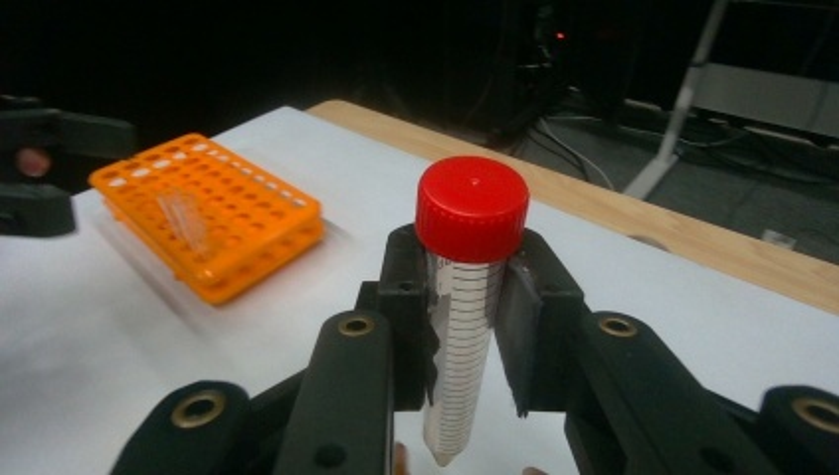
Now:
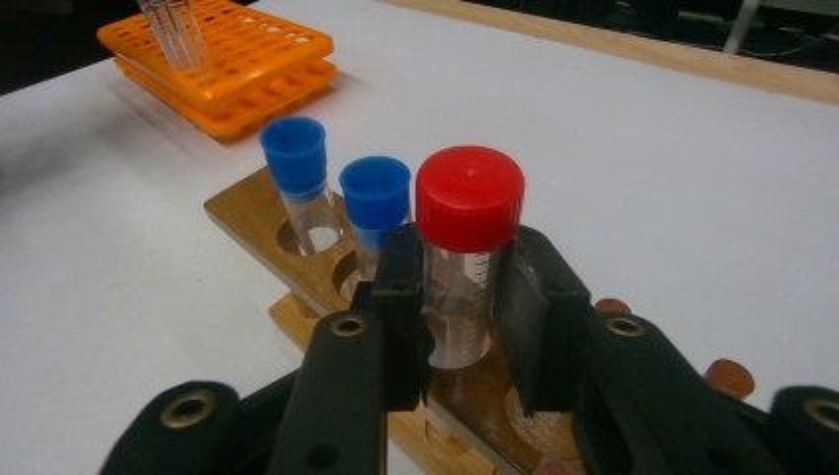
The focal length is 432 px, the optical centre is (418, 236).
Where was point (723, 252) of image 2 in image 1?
hidden
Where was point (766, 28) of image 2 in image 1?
[698, 118]
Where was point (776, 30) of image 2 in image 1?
[706, 121]
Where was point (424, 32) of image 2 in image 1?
[403, 175]
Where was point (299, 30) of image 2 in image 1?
[291, 191]
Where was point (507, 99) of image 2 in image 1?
hidden
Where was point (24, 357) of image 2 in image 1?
out of view
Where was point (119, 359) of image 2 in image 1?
out of view
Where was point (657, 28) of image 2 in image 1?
[606, 117]
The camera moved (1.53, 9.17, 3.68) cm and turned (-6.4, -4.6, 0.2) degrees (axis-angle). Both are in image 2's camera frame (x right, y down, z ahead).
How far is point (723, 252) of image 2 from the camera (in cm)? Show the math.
Match in image 1: hidden, so can't triangulate
Estimated depth ≈ 22.4 cm
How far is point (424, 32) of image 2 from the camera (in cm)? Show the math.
Match in image 1: (403, 175)
Lens distortion: small
Without the rotation = (403, 175) rotated by (6.4, 4.6, -0.2) degrees = (437, 125)
Shift in y = 125 - 32 = 93 px
Pixels from centre = 125 - 236 = -111 px
Depth = (focal length × move down - pixels from centre × move ahead) / shift = (432 × 9.17 - (-111) × 3.68) / 93 = (3961.44 - (-408.48)) / 93 = 4369.92 / 93 = 47.0 cm
